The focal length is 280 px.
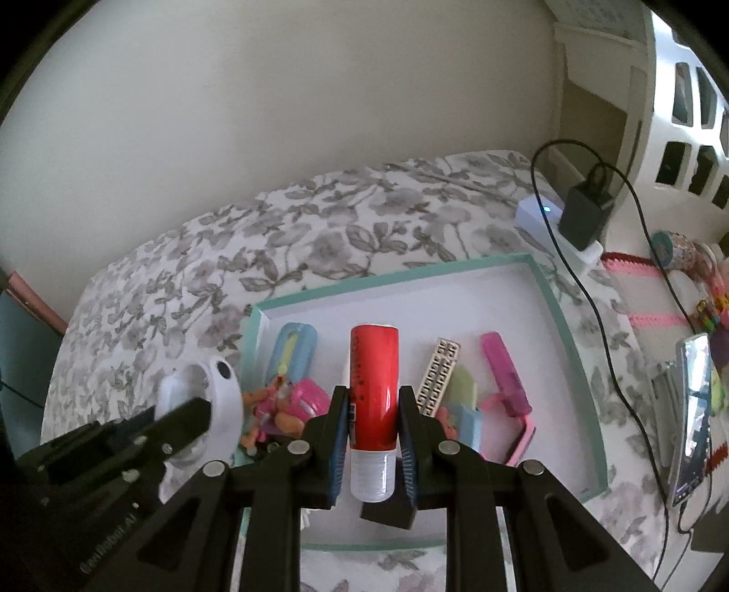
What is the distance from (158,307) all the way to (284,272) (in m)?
0.244

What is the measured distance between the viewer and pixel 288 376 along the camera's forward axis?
23.1cm

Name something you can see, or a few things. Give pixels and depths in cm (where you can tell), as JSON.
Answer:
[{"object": "blue-and-yellow case", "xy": [296, 349], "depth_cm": 25.0}, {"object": "clear cap", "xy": [373, 476]}, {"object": "beige comb-like strip", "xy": [440, 369], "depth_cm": 21.4}, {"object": "tray", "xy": [561, 319], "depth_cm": 20.3}]

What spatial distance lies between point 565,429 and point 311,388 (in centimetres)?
20.5

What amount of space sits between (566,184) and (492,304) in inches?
14.04

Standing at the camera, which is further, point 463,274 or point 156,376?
point 156,376

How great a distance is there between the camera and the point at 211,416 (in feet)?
0.395

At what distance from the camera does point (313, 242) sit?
1.127 ft

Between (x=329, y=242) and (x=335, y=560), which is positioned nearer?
(x=335, y=560)

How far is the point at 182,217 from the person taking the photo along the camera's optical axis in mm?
516

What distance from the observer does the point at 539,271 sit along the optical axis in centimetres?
22.6

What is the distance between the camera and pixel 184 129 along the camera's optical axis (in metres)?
0.353

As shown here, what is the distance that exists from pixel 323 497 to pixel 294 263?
0.302 m

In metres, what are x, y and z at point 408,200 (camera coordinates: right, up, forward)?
(0.053, 0.165, 0.355)

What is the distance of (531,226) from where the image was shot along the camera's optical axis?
27.7 cm

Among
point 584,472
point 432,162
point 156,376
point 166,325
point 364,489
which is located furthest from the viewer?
point 432,162

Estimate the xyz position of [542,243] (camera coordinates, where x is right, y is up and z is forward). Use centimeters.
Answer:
(20.2, 9.0, 27.5)

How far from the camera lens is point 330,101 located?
14.20 inches
